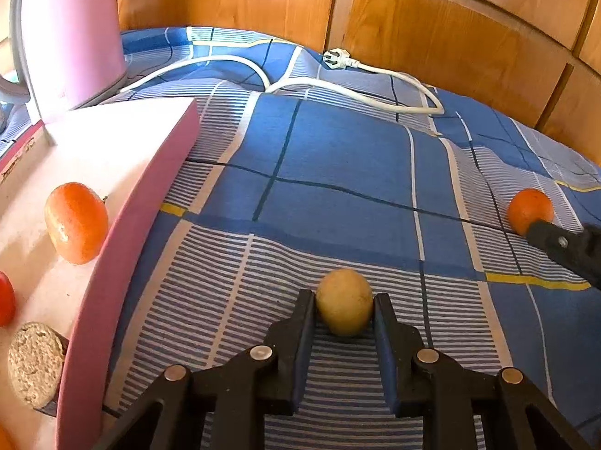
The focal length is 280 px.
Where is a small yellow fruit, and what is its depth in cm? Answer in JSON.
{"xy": [345, 310], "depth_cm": 10.8}
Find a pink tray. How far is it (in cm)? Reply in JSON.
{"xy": [128, 227], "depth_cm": 9.9}
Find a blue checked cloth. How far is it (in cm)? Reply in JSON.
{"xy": [345, 181], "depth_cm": 18.7}
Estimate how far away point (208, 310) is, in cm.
11.0
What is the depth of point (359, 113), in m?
0.234
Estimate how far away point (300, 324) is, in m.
0.094
